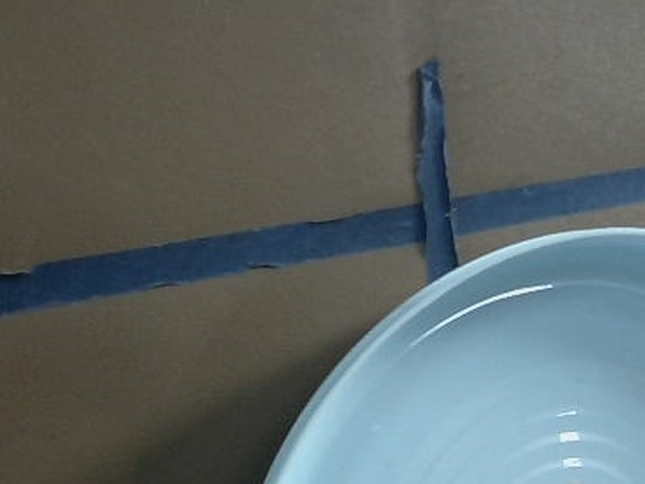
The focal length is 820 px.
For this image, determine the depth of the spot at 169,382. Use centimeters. 18.5
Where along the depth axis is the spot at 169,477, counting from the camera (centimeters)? 18.5
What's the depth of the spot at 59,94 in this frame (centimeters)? 17.9
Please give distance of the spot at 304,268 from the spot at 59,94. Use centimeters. 6.6
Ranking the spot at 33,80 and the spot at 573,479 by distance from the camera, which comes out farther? spot at 573,479
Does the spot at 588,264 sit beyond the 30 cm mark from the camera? Nope.
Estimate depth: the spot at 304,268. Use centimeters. 19.4
